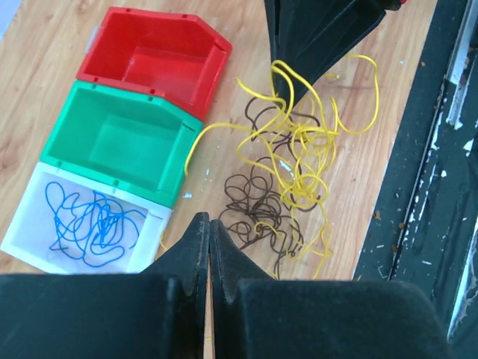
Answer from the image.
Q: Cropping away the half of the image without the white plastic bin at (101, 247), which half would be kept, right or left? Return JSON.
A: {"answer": "left"}
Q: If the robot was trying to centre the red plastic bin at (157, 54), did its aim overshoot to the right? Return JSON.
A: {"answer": "yes"}
